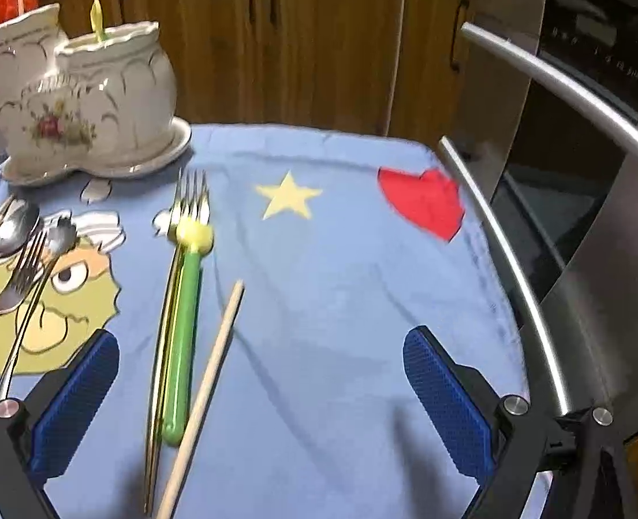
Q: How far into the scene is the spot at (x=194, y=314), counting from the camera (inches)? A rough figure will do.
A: 7 in
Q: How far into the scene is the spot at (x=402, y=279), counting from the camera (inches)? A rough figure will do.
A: 8 in
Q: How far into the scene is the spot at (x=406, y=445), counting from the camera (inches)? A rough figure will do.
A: 5 in
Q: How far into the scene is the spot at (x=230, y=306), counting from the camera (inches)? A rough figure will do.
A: 7 in
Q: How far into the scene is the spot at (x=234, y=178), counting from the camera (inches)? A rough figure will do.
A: 10 in
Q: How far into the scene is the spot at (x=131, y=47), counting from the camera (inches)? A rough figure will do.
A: 7 in
